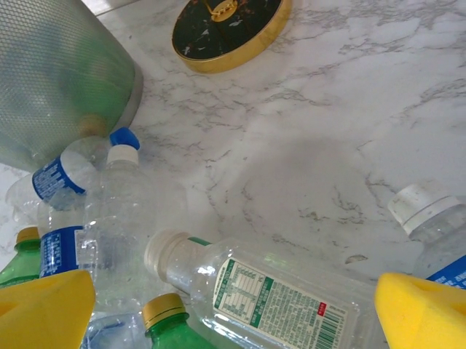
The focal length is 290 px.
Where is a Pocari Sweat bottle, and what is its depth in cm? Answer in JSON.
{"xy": [73, 170], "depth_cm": 29.9}
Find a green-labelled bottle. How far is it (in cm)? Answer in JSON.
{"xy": [165, 315], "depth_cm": 19.6}
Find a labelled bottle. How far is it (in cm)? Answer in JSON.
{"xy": [431, 214], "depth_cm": 15.0}
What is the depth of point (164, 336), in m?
0.19
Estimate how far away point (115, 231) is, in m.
0.25
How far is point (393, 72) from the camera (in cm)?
23.9
